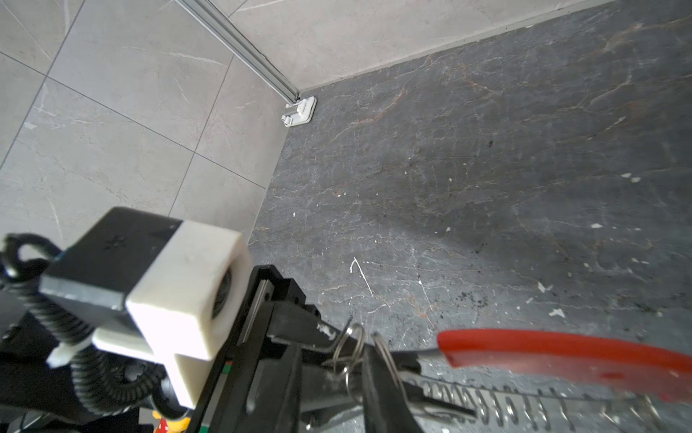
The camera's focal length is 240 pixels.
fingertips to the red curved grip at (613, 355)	9 centimetres
